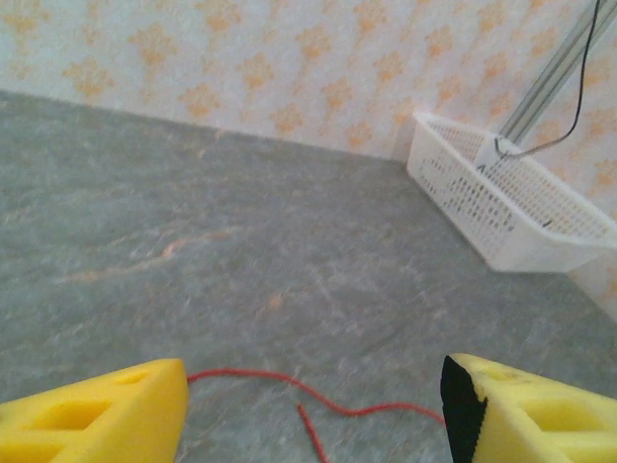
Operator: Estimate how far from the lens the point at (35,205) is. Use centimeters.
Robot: 36.3 cm
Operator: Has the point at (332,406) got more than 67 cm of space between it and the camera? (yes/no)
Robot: no
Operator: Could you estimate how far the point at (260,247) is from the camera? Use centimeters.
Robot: 43.7 cm
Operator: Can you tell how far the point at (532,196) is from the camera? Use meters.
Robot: 0.746 m
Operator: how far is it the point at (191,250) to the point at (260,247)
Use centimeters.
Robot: 7.6 cm
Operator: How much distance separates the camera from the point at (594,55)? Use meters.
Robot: 0.715 m
